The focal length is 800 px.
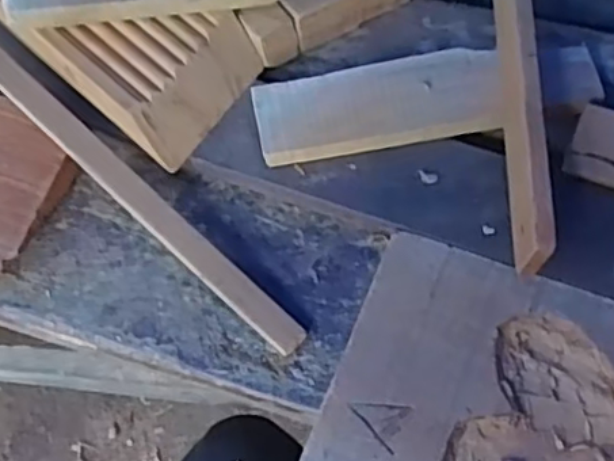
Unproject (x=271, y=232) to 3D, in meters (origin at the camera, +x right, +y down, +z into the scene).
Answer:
(-0.019, 0.002, 0.448)

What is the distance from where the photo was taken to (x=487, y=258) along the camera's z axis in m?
0.415

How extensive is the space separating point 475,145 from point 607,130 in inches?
2.72

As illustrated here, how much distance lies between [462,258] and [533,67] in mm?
101

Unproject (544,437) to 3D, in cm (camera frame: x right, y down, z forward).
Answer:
(11.7, 10.2, 38.5)

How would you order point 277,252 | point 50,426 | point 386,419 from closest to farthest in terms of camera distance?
point 386,419, point 277,252, point 50,426

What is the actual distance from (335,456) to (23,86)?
26.6 centimetres

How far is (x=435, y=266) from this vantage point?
41.6 cm

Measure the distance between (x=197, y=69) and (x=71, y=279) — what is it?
0.135 meters

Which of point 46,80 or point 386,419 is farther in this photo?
point 46,80

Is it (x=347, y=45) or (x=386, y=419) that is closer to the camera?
(x=386, y=419)

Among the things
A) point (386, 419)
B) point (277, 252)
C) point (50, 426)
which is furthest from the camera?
point (50, 426)

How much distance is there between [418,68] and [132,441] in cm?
79.3

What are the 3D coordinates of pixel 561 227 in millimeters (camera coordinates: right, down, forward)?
(134, -1, 416)

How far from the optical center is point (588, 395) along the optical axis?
1.280 feet

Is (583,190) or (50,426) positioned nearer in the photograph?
(583,190)

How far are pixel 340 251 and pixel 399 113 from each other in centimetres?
8.2

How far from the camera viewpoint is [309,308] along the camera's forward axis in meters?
0.428

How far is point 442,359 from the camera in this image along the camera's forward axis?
397mm

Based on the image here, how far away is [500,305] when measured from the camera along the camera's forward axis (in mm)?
406

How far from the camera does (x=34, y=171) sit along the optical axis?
17.62 inches

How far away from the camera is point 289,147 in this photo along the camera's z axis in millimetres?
437

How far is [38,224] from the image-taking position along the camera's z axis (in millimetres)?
440
